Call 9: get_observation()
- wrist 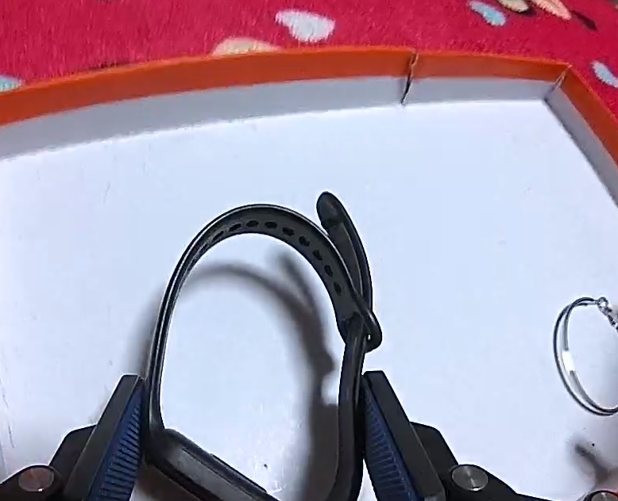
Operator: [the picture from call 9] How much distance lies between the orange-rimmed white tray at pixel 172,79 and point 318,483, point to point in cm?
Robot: 14.1
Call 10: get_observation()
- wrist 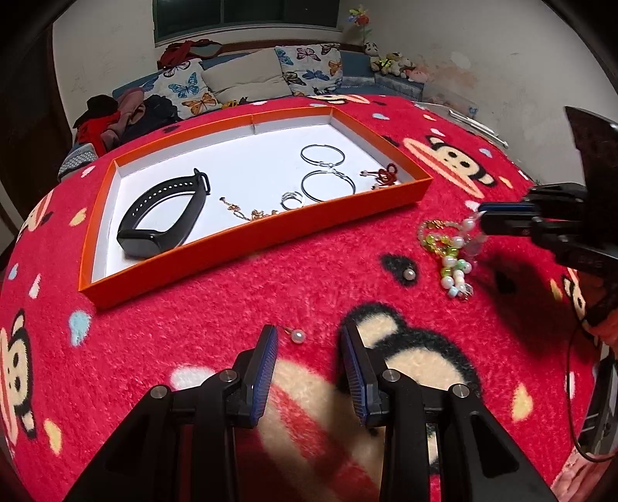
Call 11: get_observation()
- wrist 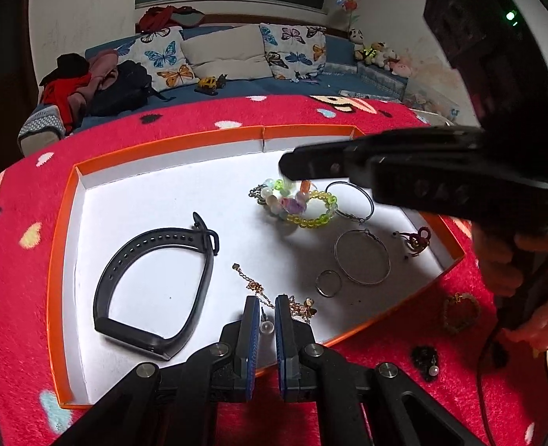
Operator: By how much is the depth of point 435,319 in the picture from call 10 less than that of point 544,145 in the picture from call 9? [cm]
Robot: 9.2
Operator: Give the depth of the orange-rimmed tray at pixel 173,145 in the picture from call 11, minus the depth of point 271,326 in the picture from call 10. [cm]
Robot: 7.8
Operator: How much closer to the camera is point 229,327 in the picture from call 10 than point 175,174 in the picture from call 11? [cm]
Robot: 7.0
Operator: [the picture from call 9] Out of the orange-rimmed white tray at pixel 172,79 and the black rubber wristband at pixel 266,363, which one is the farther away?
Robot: orange-rimmed white tray
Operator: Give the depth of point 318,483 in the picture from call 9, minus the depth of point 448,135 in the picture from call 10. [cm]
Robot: -22.8
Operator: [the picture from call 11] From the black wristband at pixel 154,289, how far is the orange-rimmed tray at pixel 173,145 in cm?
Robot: 12.7
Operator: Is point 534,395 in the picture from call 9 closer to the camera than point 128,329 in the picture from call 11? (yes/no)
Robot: no
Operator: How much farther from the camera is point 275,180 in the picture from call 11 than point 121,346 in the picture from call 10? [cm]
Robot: 10.0
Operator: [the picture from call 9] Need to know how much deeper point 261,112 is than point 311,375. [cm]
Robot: 4.7
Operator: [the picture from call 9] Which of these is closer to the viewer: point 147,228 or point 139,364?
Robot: point 139,364
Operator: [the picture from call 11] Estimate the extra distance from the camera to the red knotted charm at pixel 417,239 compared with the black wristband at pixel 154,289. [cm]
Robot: 5.5
